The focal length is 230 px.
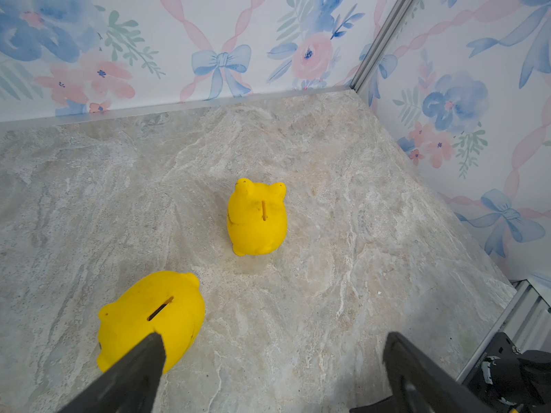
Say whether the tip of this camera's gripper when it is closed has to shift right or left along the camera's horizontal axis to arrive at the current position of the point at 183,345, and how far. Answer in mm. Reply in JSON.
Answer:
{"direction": "left", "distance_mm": 103}

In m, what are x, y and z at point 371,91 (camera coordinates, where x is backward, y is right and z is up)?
(-0.781, 0.322, 0.360)

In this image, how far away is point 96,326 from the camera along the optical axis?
30.1cm

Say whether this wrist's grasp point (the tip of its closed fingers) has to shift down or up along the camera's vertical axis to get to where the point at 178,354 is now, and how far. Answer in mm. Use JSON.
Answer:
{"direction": "down", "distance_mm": 101}

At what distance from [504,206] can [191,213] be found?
29.17 inches

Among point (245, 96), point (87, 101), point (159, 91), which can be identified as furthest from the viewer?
point (245, 96)

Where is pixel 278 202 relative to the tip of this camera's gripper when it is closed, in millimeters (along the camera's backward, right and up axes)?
(-263, 4, 57)

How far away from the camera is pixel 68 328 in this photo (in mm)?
292

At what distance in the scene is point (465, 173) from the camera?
2.052ft

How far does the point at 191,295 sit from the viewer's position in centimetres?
27.3

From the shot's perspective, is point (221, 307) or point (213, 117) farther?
point (213, 117)

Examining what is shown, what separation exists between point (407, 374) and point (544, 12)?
730 mm

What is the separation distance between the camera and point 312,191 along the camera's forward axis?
51.6cm

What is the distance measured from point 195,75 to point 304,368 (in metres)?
0.577

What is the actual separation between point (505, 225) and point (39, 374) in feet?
3.043

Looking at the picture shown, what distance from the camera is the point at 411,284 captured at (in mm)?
480

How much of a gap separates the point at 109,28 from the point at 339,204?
1.705ft

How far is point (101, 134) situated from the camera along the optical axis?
433 millimetres

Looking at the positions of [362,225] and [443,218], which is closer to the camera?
[362,225]

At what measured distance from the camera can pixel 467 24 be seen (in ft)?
1.796

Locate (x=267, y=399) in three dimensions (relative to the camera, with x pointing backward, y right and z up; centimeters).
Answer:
(-31.6, -1.1, -25.0)

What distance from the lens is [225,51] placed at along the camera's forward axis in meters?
0.512

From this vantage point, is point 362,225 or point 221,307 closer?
point 221,307

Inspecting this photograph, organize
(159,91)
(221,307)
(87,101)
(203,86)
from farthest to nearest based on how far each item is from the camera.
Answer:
(203,86) → (159,91) → (87,101) → (221,307)

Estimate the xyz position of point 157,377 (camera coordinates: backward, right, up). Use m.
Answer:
(-0.089, -0.046, -0.062)

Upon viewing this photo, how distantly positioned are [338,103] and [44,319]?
76.9cm

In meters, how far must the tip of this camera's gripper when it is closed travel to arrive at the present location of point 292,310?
0.310
